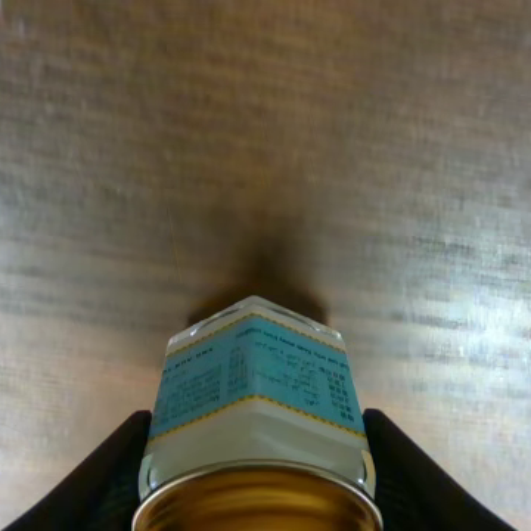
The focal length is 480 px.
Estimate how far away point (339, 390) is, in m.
0.087
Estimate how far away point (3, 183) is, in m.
0.093
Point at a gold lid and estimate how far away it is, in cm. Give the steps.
Location: (252, 496)
Endpoints: (149, 496), (366, 496)
Apparent span = 366 - 149 = 217 px
Physical span ≈ 3.2 cm
Distance from the camera = focal length × physical span / apparent span = 480 × 3.2 / 217 = 7.1 cm
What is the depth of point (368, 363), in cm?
12.0
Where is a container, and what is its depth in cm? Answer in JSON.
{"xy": [258, 459], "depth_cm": 6.8}
